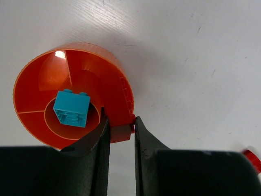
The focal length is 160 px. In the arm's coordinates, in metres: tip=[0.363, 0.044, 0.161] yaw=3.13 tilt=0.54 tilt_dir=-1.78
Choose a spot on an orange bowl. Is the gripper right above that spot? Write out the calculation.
Orange bowl: at (119, 81)
Spot straight below the gripper: (123, 118)
Gap right in the picture ~ -0.002 m
Gap up in the picture ~ 0.029 m
Picture right, in the arm's axes = (cos(yaw), sin(yaw)) = (cos(3.13), sin(3.13)) = (-1.000, 0.012)
Picture up, in the arm's axes = (-sin(yaw), cos(yaw)) = (-0.012, -1.000)
Move = gap right * picture right + gap up * picture up = -0.002 * (-1.000, 0.012) + 0.029 * (-0.012, -1.000) = (0.002, -0.029) m
New position = tip + move = (0.363, 0.044) + (0.002, -0.029) = (0.365, 0.015) m
Distance to move = sqrt(0.002**2 + (-0.029)**2) = 0.029 m
Lined up (within 0.02 m)? 0.029 >= 0.02, so no
